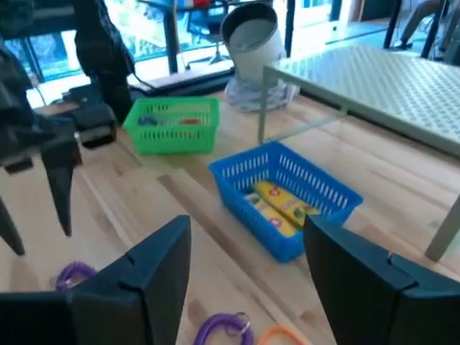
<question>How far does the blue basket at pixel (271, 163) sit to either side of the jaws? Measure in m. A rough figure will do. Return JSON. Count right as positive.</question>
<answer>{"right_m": 0.06}</answer>
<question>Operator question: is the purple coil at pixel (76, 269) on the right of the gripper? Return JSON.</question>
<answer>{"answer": false}</answer>
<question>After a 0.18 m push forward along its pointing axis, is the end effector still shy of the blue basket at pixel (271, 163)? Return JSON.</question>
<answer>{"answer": true}</answer>
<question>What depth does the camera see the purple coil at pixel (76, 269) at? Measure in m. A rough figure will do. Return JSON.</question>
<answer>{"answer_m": 0.33}</answer>
